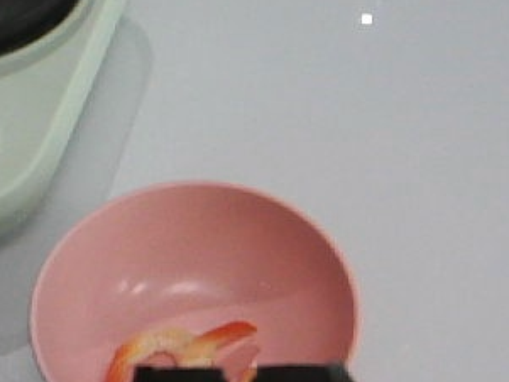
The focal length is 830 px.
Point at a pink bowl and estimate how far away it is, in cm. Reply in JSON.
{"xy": [198, 256], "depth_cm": 39.1}
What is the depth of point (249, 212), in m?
0.38
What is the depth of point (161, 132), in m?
0.48
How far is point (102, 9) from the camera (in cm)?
46.4
